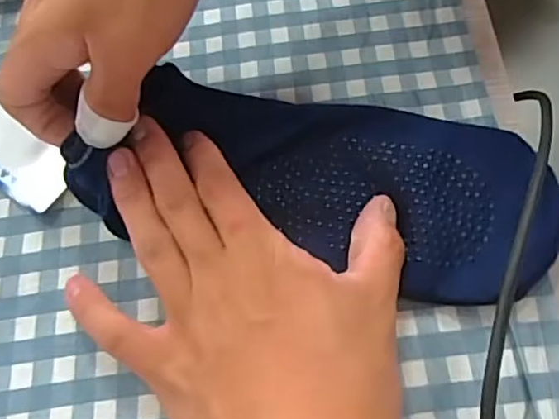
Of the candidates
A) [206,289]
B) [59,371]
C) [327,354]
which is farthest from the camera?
[59,371]

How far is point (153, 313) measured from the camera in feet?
0.907

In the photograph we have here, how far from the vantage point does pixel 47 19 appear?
227 mm

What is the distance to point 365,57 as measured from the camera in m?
0.317

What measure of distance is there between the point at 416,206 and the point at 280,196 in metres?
0.063

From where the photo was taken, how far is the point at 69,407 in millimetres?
265

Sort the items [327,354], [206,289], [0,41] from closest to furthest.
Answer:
[327,354] → [206,289] → [0,41]

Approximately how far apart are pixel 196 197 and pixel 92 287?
0.203 ft

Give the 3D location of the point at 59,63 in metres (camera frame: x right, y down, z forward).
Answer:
(-0.089, -0.059, 0.239)

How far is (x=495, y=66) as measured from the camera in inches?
12.08

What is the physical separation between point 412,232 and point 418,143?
46 millimetres

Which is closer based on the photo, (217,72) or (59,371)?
(59,371)

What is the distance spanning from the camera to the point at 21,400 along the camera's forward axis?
0.267 metres

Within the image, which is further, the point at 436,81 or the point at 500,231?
the point at 436,81

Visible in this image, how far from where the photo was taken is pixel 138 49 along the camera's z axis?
0.228 meters

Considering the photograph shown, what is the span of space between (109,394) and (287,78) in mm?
174

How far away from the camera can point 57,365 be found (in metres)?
0.270

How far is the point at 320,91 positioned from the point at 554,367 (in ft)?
0.545

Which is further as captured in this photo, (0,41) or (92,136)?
(0,41)

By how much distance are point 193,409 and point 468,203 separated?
14.8 centimetres

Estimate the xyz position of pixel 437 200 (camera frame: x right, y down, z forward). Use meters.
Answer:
(0.071, -0.004, 0.273)

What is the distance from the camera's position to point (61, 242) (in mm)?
291

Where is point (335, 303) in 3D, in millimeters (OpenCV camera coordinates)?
(21, 34, 226)
